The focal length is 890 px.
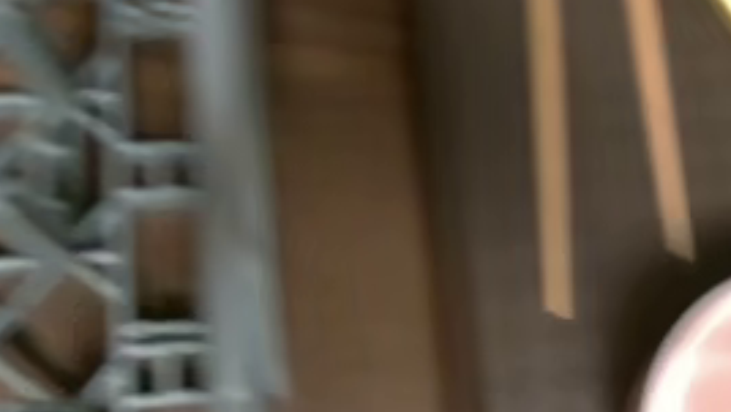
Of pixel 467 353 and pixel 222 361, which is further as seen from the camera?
pixel 467 353

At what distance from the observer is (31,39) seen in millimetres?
308

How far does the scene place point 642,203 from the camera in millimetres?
325

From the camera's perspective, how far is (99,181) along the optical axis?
30.4 centimetres

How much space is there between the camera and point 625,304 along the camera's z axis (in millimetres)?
316

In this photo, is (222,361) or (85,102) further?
(85,102)

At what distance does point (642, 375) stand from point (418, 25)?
15.3cm

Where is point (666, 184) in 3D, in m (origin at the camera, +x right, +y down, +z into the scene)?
(0.114, -0.008, 0.328)

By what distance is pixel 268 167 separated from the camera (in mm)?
320

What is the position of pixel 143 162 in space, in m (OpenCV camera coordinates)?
(-0.074, -0.015, 0.302)

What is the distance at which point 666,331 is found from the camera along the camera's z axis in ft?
1.032

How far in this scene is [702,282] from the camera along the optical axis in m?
0.320

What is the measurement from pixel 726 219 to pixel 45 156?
0.244 metres

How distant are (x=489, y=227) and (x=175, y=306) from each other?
4.41 inches

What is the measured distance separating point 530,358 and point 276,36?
0.150 metres

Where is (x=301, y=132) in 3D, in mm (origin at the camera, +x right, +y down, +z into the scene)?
(-23, -27, 325)

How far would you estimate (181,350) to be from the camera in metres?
0.288

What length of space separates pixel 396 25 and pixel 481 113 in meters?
0.047

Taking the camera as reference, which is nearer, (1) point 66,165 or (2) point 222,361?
(2) point 222,361

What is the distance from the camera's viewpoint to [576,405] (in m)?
0.306

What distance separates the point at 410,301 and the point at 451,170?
0.050 meters
